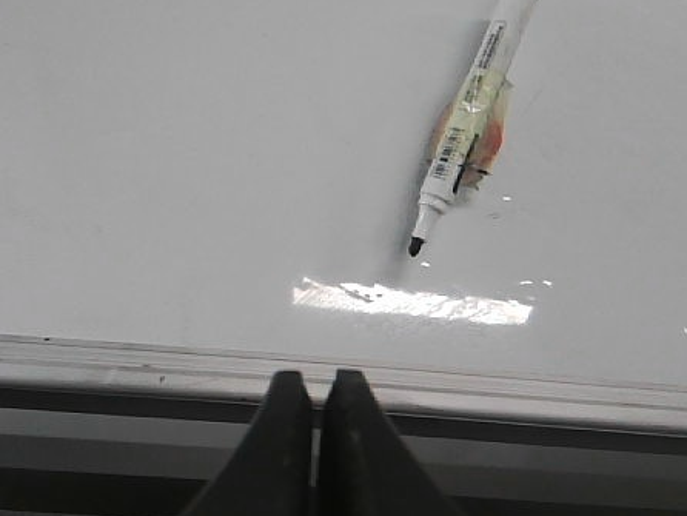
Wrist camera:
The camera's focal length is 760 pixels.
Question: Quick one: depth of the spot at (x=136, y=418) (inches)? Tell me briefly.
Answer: Seen from the camera, the spot at (x=136, y=418) lies at a depth of 12.8in.

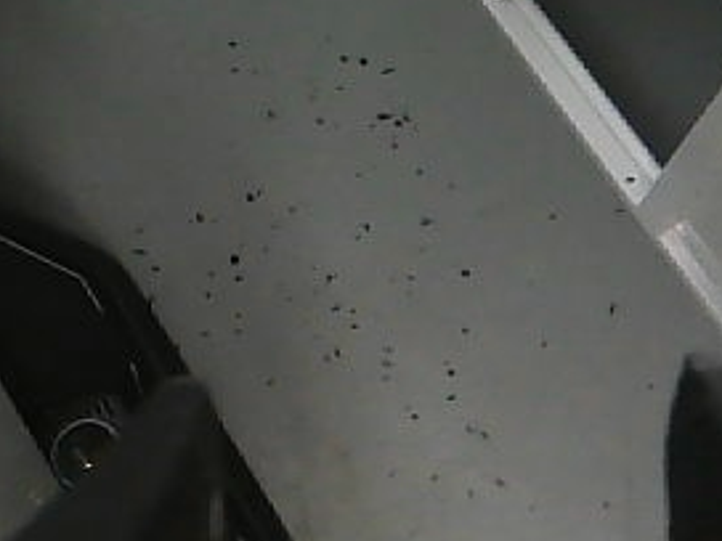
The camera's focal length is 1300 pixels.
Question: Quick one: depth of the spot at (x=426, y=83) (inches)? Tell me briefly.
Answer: Seen from the camera, the spot at (x=426, y=83) lies at a depth of 43.7in.

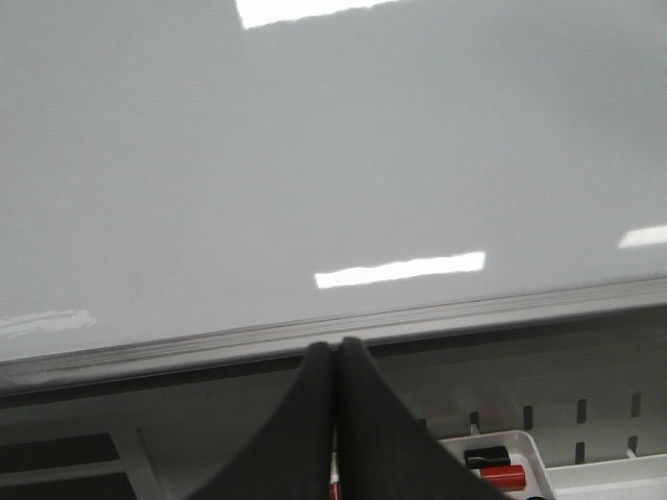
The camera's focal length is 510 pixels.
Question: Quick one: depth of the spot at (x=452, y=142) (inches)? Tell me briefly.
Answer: Seen from the camera, the spot at (x=452, y=142) lies at a depth of 12.9in.

